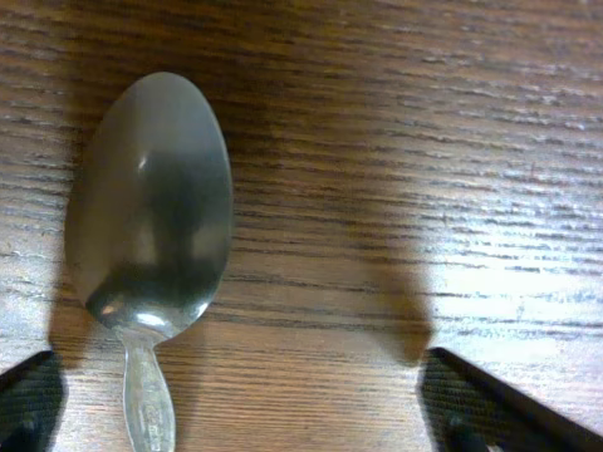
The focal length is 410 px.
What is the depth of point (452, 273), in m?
0.084
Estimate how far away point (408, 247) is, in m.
0.081
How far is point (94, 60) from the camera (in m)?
0.063
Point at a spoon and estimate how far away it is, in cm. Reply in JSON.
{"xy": [150, 207], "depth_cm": 6.1}
